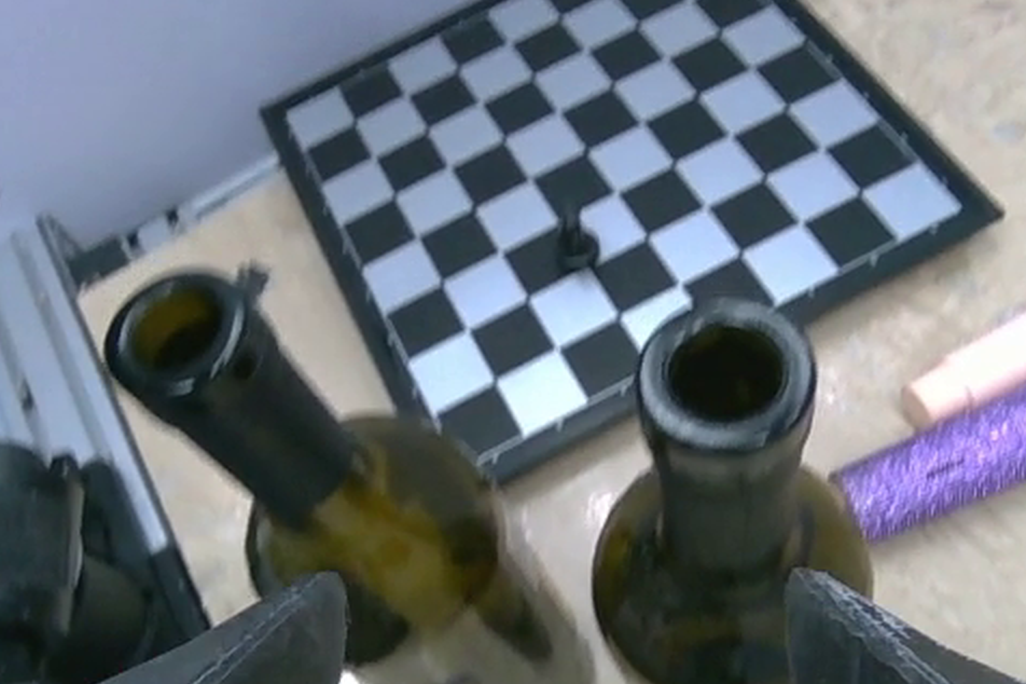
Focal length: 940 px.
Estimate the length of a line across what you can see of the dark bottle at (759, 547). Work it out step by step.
Real size ≈ 6.7 cm
Edge pixels: (610, 513), (871, 574)
Size in pixels = √((871 - 610)² + (574 - 513)²) = 268 px
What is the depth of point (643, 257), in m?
0.49
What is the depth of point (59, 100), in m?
0.55
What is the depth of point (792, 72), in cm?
52.3
